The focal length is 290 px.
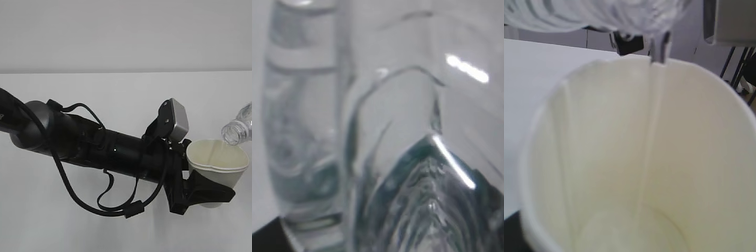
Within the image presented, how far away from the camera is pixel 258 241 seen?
2.94 inches

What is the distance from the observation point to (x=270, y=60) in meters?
0.272

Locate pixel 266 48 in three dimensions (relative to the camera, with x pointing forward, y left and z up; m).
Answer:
(0.269, 0.098, 0.069)

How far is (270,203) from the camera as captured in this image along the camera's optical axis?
0.975 ft

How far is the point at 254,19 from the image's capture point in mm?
255

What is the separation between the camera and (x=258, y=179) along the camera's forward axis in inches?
11.00

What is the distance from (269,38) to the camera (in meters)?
0.270

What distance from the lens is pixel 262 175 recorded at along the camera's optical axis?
28.3 centimetres

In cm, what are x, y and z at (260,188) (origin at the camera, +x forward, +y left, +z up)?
(28.2, 10.7, -5.6)

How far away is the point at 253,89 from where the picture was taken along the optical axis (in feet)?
0.861

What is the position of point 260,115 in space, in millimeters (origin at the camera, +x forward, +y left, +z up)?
(270, 103, 9)

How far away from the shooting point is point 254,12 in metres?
0.254
